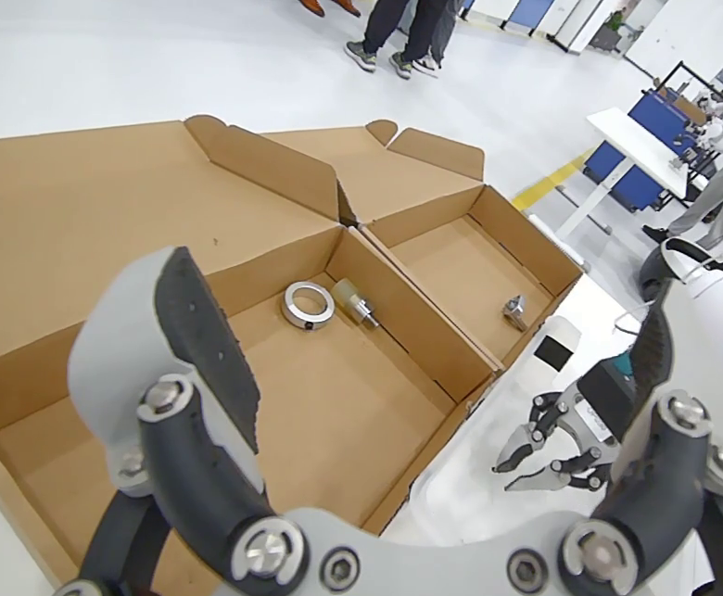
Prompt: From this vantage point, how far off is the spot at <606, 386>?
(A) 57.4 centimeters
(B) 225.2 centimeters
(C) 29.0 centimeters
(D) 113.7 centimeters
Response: C

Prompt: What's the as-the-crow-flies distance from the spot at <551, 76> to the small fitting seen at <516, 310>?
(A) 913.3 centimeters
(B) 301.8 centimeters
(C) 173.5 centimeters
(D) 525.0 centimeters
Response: D

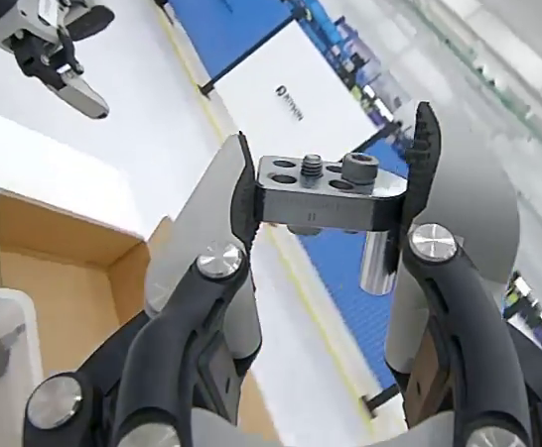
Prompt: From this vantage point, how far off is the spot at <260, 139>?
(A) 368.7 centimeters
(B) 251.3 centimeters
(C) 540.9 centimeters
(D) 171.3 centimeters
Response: A

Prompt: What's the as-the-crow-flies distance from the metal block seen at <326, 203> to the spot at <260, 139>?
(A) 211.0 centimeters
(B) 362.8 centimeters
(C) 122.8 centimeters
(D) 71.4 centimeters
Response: B

